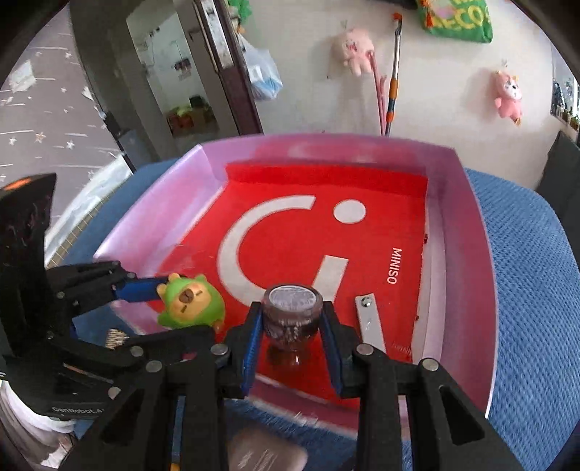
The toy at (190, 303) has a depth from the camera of twelve centimetres.
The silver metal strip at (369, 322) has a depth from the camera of thirteen centimetres.
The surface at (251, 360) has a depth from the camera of eight centimetres.
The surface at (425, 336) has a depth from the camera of thirteen centimetres.
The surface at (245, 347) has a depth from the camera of eight centimetres.
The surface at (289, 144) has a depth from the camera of twenty-two centimetres.
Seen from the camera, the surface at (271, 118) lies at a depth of one hundred fifteen centimetres.
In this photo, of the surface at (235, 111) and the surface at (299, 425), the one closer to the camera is the surface at (299, 425).
